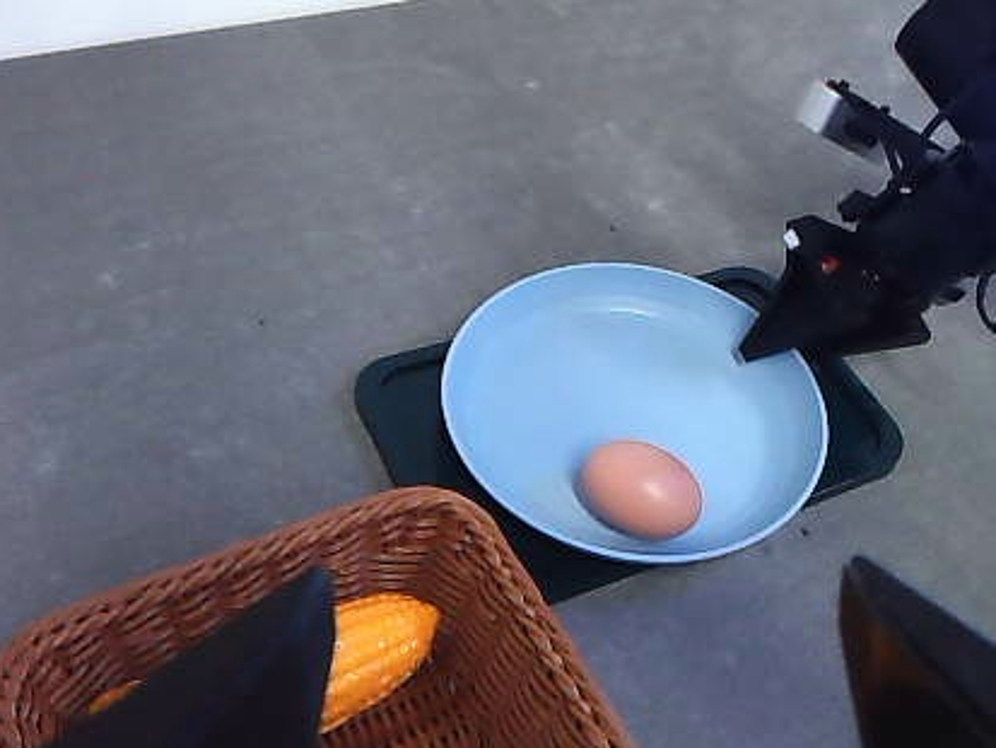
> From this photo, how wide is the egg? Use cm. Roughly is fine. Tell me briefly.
About 6 centimetres.
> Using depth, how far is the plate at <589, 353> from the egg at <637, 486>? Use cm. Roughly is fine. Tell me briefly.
I'd say 12 centimetres.
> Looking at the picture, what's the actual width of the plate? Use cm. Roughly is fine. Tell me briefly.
About 20 centimetres, judging by the image.
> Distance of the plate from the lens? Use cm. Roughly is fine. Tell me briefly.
It's roughly 63 centimetres from the lens.
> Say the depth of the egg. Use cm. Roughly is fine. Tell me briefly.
That's 52 centimetres.
